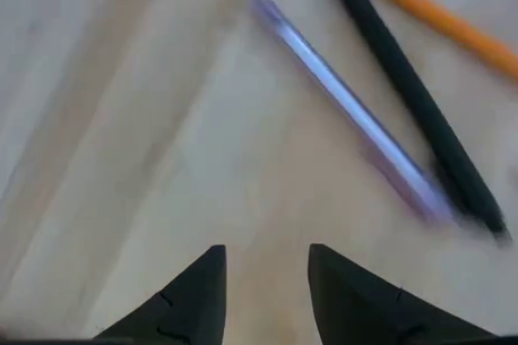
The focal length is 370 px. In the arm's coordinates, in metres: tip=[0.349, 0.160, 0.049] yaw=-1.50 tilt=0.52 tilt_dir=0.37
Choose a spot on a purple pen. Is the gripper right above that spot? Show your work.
Purple pen: pixel (419, 191)
Where the gripper would land: (286, 262)
Gap right in the image: about 0.058 m
Gap up in the image: about 0.031 m
Image right, in the arm's axes = (cos(yaw), sin(yaw)) = (cos(-1.50), sin(-1.50)) = (0.071, -0.997)
Image up, in the arm's axes = (-sin(yaw), cos(yaw)) = (0.997, 0.071)
Move = gap right * image right + gap up * image up = 0.058 * (0.071, -0.997) + 0.031 * (0.997, 0.071) = (0.035, -0.056) m
New position = tip + move = (0.349, 0.160) + (0.035, -0.056) = (0.384, 0.104) m
Distance to move = sqrt(0.035^2 + (-0.056)^2) = 0.066 m
Lined up (within 0.02 m)? 0.066 >= 0.02, so no
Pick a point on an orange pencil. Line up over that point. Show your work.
Orange pencil: pixel (484, 45)
Where the gripper would land: (286, 262)
Gap right in the image: about 0.091 m
Gap up in the image: about 0.098 m
Image right, in the arm's axes = (cos(yaw), sin(yaw)) = (cos(-1.50), sin(-1.50)) = (0.071, -0.997)
Image up, in the arm's axes = (-sin(yaw), cos(yaw)) = (0.997, 0.071)
Move = gap right * image right + gap up * image up = 0.091 * (0.071, -0.997) + 0.098 * (0.997, 0.071) = (0.104, -0.084) m
New position = tip + move = (0.349, 0.160) + (0.104, -0.084) = (0.453, 0.076) m
Distance to move = sqrt(0.104^2 + (-0.084)^2) = 0.134 m
Lined up before moving (within 0.02 m)? 0.134 >= 0.02, so no
